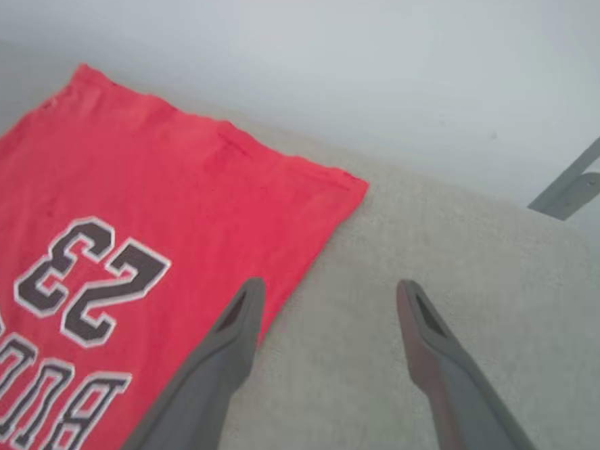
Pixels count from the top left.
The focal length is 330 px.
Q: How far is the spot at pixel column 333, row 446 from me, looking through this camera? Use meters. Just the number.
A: 0.220
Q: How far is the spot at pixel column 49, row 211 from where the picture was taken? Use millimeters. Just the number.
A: 303
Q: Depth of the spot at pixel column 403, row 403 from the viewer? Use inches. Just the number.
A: 9.1
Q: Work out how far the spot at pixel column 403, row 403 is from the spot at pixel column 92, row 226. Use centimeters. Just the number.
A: 28.7
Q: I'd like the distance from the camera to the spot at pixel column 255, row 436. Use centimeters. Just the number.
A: 22.4
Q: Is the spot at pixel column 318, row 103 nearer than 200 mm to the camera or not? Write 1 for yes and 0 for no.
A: 0
